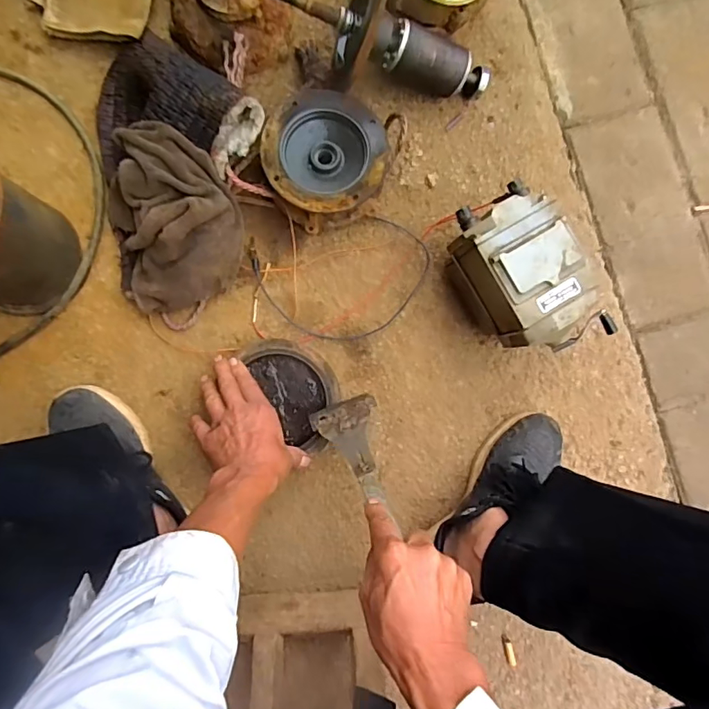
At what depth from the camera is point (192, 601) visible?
1.067 feet

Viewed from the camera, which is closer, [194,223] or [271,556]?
[194,223]

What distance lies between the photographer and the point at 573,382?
2.228ft

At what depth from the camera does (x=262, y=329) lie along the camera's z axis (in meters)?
0.64

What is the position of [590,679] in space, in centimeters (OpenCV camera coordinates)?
(31.1, 42.9, 67.5)

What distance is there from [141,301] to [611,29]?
73.9 cm

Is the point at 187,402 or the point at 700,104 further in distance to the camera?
the point at 700,104

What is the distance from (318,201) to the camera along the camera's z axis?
0.59 metres

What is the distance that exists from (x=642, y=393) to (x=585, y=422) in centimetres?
9.3

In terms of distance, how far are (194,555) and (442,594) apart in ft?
0.63

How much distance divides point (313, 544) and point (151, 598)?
1.155ft

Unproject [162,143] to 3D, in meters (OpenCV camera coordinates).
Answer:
(-0.208, -0.228, 0.552)

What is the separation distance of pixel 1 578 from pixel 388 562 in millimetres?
258

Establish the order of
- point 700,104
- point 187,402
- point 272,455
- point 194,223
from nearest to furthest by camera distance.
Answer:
point 272,455, point 194,223, point 187,402, point 700,104

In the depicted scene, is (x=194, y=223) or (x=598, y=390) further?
(x=598, y=390)

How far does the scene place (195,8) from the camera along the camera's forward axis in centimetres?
59.7

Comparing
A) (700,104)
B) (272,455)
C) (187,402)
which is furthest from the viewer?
(700,104)

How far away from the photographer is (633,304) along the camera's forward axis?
0.70 metres

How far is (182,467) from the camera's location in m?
0.63

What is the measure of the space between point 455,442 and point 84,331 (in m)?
0.48

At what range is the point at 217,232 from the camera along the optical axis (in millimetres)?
578

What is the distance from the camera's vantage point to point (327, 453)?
645 millimetres

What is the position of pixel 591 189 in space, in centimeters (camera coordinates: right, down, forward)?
(32.3, -22.5, 69.7)
